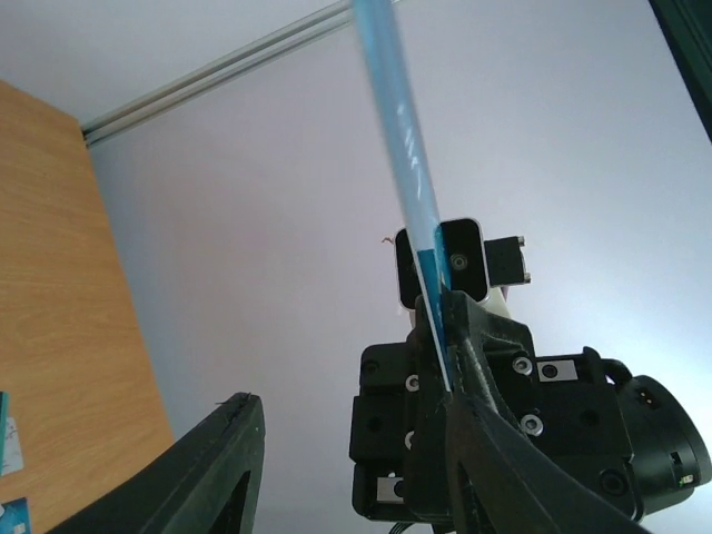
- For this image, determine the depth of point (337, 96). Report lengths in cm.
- About 73.2 centimetres from the camera.
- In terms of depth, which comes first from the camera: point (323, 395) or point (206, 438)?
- Going with point (206, 438).
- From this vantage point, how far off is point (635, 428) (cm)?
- It's roughly 21.4 centimetres from the lens.
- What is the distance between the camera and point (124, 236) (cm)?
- Its depth is about 76.8 centimetres.
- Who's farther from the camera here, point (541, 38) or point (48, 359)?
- That would be point (541, 38).
